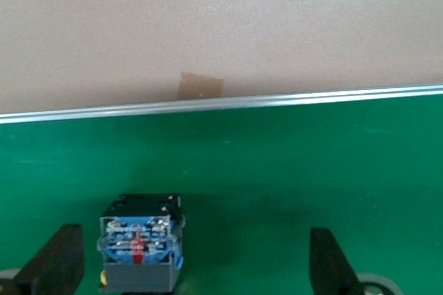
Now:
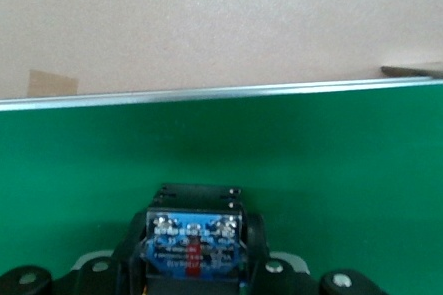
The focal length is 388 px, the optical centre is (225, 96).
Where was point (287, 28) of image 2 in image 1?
[409, 34]
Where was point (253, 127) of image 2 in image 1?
[421, 120]
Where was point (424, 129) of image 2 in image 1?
out of view
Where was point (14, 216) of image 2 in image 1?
[220, 196]
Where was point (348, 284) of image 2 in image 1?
on the gripper
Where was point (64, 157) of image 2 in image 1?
[265, 147]
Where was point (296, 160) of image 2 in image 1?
out of view
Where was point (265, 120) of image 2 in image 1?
[431, 115]
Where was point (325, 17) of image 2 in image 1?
[442, 24]
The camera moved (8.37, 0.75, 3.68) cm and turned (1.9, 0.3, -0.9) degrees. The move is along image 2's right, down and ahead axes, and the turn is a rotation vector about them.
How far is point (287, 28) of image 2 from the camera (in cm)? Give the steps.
In image 1: (409, 34)
Lens distortion: small
Without the rotation = (409, 34) rotated by (-1.9, -0.3, 0.9) degrees = (407, 50)
Parallax in x = 407 - 287 = 120 px
Pixels from centre = 407 - 225 = 182 px
Depth = (focal length × move right - pixels from centre × move ahead) / parallax = (388 × 8.37 - 182 × 3.68) / 120 = (3247.56 - 669.76) / 120 = 2577.8 / 120 = 21.5 cm
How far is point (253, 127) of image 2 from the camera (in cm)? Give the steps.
In image 1: (421, 120)
Lens distortion: small
Without the rotation = (421, 120) rotated by (-1.9, -0.3, 0.9) degrees = (418, 136)
Parallax in x = 418 - 253 = 165 px
Pixels from centre = 418 - 225 = 193 px
Depth = (focal length × move right - pixels from centre × move ahead) / parallax = (388 × 8.37 - 193 × 3.68) / 165 = (3247.56 - 710.24) / 165 = 2537.32 / 165 = 15.4 cm
